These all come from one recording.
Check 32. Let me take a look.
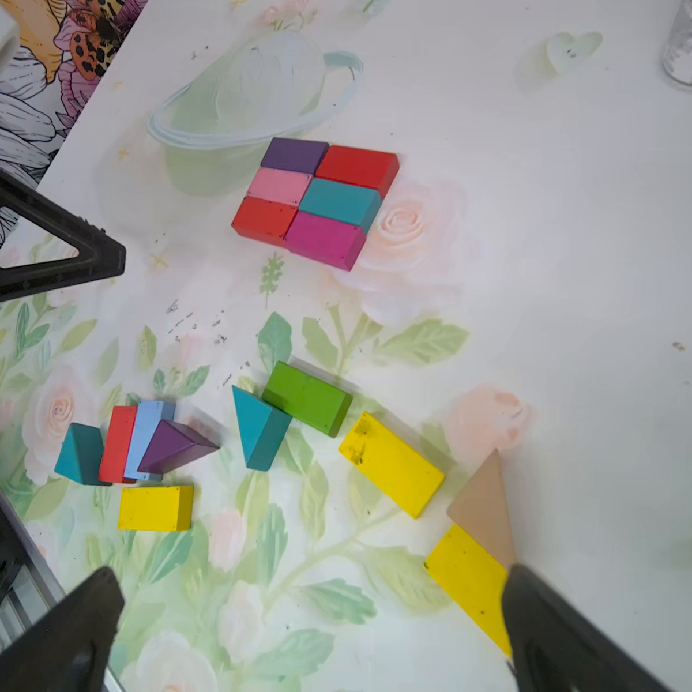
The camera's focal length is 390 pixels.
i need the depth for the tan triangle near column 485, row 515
Approximately 191 mm
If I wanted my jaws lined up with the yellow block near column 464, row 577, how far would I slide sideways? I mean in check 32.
Right: 79 mm
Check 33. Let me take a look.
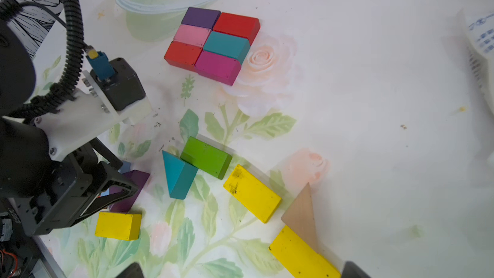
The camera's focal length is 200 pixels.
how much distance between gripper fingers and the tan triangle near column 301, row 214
Approximately 100 mm
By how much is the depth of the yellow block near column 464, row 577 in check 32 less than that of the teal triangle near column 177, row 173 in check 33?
31 mm
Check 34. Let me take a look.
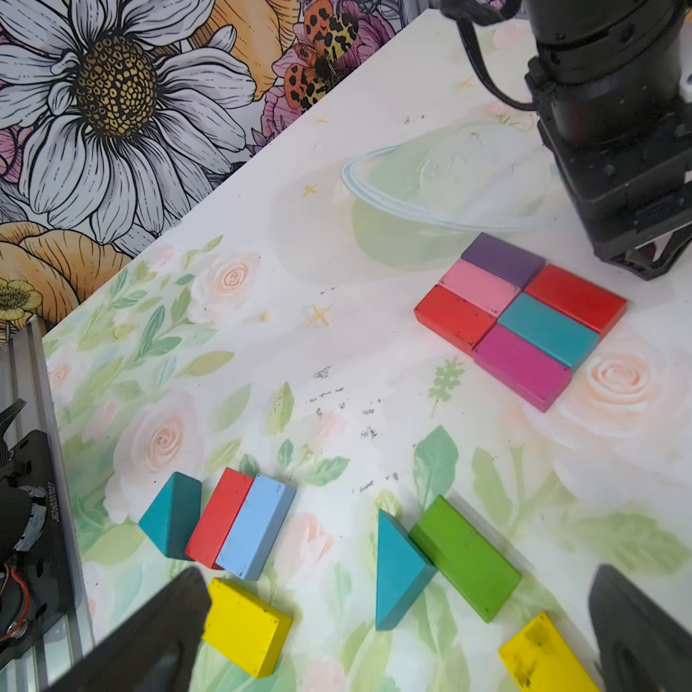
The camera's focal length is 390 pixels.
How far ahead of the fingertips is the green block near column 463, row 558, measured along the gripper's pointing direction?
Approximately 85 mm
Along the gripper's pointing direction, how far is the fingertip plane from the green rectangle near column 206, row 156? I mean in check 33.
Approximately 152 mm
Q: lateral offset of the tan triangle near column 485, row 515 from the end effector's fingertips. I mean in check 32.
Right: 86 mm
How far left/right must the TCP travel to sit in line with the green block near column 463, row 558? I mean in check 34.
Right: 36 mm
